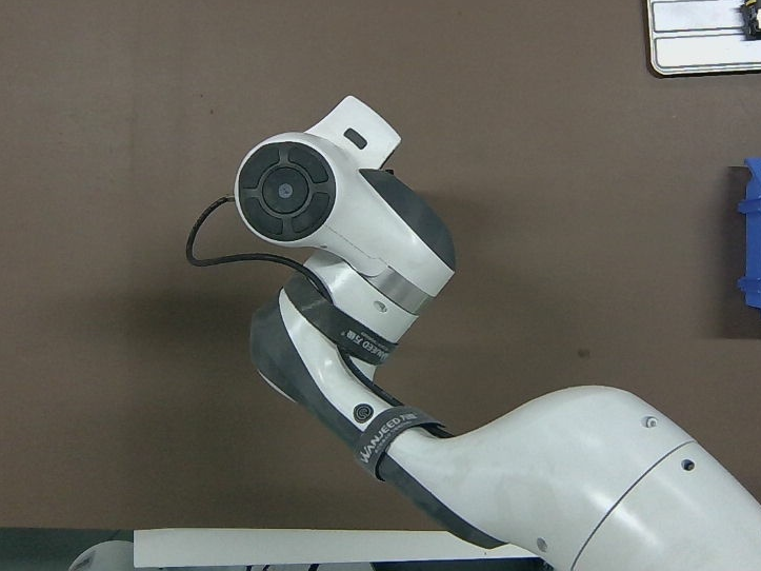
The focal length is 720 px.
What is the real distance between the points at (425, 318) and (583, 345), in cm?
18.6
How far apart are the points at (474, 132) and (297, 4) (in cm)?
26.6
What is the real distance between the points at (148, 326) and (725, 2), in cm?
78.5
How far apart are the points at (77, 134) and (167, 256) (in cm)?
18.0
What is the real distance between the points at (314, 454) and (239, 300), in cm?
19.6
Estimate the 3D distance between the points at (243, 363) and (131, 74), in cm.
36.6
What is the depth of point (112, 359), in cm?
82.3
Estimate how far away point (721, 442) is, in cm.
83.0
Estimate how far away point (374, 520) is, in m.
0.817
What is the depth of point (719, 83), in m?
0.866
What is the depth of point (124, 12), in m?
0.871
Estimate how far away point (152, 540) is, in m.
0.814
